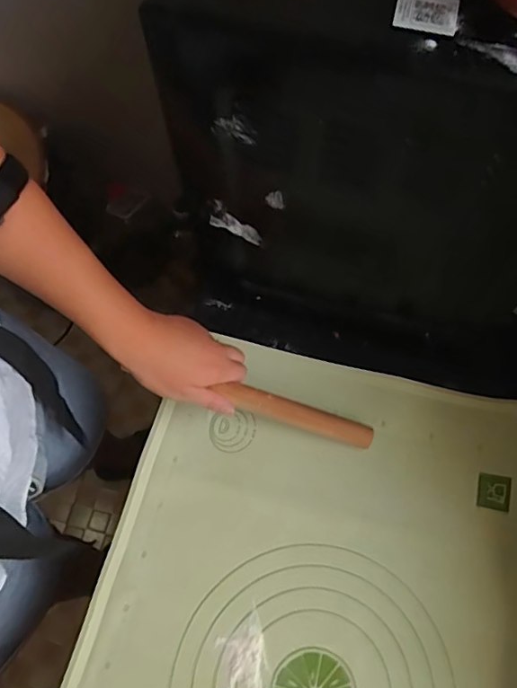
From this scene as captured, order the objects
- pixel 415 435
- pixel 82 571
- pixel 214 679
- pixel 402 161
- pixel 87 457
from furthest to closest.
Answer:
pixel 82 571 > pixel 87 457 > pixel 415 435 > pixel 214 679 > pixel 402 161

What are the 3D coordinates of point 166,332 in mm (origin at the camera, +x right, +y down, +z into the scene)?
(-85, -9, 484)

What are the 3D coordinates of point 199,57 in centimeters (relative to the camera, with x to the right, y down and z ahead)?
(-3.7, -18.5, 33.7)

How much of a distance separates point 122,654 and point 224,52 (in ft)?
1.68

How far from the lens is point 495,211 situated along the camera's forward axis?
40.2cm

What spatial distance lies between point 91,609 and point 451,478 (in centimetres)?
39.6

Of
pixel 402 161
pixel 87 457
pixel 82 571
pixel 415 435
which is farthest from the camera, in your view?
pixel 82 571

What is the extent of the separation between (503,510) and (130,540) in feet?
1.29

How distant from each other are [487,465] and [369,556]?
0.17 metres

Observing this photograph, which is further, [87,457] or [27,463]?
[87,457]

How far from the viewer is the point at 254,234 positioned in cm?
49.2

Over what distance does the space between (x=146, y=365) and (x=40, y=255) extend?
13.0cm

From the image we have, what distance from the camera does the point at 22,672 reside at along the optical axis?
3.862ft

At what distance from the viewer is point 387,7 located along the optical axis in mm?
354

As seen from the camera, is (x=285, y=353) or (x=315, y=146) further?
(x=285, y=353)

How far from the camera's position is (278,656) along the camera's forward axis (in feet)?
1.54

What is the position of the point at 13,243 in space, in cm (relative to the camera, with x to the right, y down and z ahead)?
(-18.7, -7.6, 40.3)

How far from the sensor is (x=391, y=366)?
60.7 centimetres

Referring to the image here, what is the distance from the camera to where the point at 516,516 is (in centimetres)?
51.0

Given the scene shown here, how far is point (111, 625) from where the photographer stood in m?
0.49

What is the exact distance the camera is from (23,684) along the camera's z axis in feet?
3.81

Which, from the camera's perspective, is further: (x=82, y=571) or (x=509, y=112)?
(x=82, y=571)

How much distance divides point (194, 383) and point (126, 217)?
101.4 centimetres
